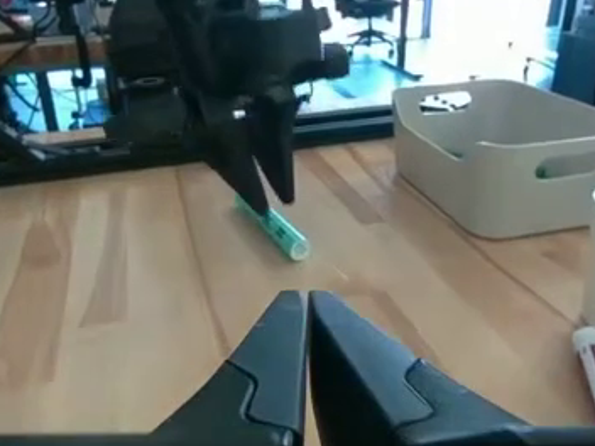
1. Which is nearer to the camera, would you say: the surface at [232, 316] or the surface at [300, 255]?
surface at [232, 316]
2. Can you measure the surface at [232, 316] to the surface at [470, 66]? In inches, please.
176.3
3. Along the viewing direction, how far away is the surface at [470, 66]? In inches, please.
174.0
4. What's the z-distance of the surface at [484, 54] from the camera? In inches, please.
181.0
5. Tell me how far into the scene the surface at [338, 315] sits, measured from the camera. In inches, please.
3.7
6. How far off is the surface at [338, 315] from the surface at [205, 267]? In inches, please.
13.2
